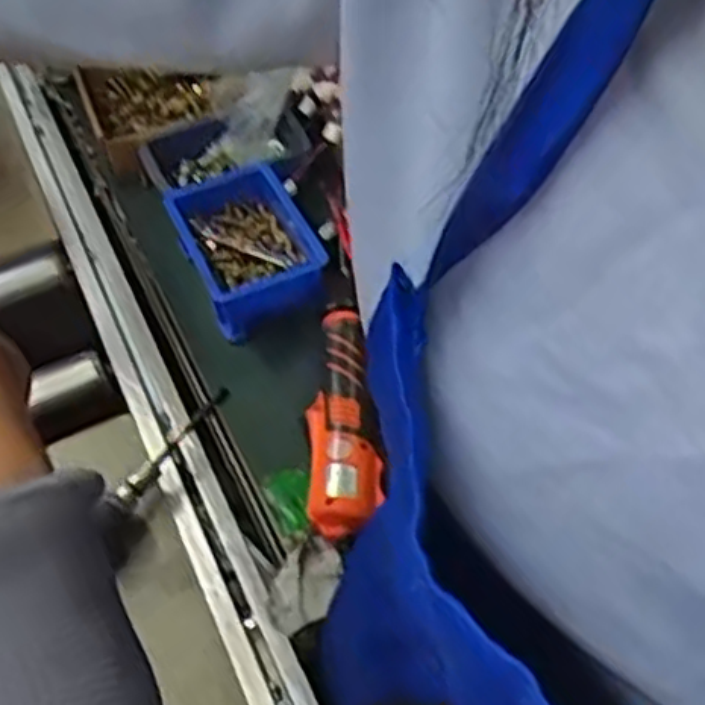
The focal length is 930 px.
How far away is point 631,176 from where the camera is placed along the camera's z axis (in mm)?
192

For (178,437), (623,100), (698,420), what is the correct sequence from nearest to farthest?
(623,100) → (698,420) → (178,437)

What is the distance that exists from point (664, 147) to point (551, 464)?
93 mm

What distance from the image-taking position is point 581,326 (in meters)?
0.22

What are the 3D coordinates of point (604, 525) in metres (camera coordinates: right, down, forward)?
(0.065, 0.045, 0.244)

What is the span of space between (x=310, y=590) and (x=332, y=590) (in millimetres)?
16

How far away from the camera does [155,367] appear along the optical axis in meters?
0.78

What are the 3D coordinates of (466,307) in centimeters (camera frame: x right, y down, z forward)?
(2.9, -1.2, 24.0)

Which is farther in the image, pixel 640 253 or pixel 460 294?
pixel 460 294

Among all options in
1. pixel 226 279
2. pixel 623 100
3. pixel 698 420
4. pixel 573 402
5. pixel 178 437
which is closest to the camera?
pixel 623 100

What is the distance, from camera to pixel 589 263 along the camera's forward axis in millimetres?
212

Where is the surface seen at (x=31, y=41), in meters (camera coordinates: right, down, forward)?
(-0.091, -0.088, 0.261)

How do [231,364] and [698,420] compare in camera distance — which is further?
[231,364]

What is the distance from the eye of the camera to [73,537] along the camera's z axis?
0.21 m

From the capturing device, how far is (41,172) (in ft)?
2.78

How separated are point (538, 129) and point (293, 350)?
55.4 centimetres

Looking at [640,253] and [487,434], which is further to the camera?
[487,434]

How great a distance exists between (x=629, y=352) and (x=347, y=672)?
35.8 cm

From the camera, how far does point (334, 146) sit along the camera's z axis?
81.8 centimetres

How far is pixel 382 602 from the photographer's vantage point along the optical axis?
443mm

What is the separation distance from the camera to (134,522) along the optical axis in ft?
2.24

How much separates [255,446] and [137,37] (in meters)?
0.50

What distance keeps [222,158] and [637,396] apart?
710 mm
